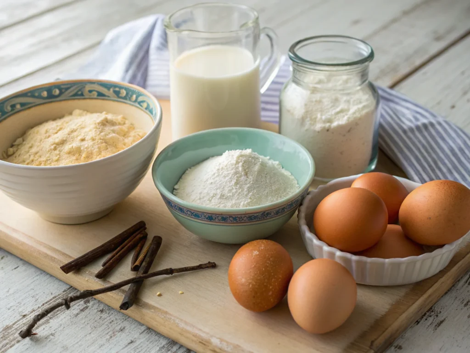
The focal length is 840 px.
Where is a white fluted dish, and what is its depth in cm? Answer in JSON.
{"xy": [366, 264], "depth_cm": 59.1}
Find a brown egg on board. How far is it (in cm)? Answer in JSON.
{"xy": [321, 295], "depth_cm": 54.6}
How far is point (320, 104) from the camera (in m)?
0.720
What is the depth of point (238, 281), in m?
0.576
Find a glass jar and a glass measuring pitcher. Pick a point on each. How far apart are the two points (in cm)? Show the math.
Glass jar: at (332, 104), depth ≈ 71.8 cm
Glass measuring pitcher: at (217, 66), depth ≈ 75.7 cm
Difference across the image ≈ 10.6 cm
Depth difference = 75.7 − 71.8 = 3.9 cm
Total distance = √(difference across the image² + depth difference²) = √(10.6² + 3.9²) = 11.3 cm
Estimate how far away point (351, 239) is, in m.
0.591
